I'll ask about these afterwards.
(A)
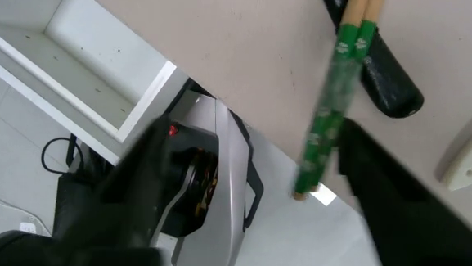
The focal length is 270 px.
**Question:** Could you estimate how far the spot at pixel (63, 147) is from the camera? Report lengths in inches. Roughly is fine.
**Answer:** 40

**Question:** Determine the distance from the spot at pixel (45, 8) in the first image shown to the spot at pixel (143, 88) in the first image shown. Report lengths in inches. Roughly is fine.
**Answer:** 9

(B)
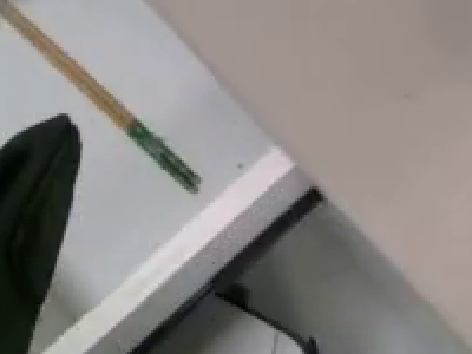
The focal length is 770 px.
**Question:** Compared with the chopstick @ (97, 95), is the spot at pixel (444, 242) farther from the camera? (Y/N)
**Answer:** N

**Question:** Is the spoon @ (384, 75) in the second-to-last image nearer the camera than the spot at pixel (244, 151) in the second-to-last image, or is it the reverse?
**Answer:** spoon @ (384, 75) in the second-to-last image

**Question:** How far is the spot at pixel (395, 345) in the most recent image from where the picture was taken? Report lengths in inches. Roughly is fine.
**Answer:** 35

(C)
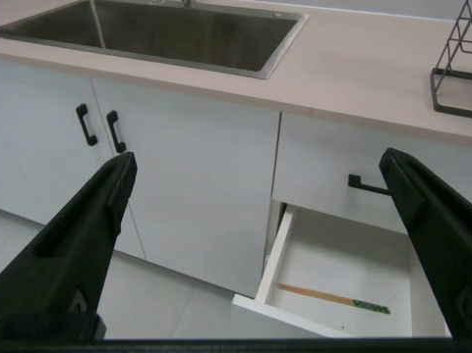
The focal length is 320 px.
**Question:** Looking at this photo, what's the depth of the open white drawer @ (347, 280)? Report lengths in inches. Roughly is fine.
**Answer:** 28

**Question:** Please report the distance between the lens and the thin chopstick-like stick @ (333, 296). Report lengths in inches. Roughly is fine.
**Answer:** 27

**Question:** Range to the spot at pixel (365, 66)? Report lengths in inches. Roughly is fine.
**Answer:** 24

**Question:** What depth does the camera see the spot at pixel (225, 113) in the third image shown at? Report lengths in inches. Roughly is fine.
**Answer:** 22

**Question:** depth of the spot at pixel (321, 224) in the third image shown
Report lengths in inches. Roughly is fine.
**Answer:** 32

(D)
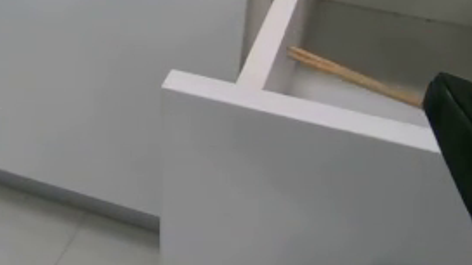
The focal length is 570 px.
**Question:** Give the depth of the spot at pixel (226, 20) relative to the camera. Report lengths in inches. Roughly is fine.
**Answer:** 21

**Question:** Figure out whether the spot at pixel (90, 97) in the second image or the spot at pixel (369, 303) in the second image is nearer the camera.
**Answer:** spot at pixel (90, 97) in the second image

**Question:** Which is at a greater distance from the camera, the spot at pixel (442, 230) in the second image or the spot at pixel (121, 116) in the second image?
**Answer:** spot at pixel (121, 116) in the second image

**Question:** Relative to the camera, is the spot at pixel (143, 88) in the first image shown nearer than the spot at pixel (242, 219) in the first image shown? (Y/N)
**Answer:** Y

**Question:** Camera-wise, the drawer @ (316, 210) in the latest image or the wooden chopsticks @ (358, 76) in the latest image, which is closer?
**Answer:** drawer

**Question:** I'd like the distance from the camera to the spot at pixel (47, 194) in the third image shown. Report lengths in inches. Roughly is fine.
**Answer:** 37

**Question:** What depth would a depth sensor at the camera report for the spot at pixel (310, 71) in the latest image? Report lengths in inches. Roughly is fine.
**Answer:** 24

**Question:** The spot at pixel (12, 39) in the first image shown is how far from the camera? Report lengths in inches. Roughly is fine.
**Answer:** 18

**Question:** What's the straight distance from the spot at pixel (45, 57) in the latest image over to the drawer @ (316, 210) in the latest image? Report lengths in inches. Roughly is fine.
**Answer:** 16

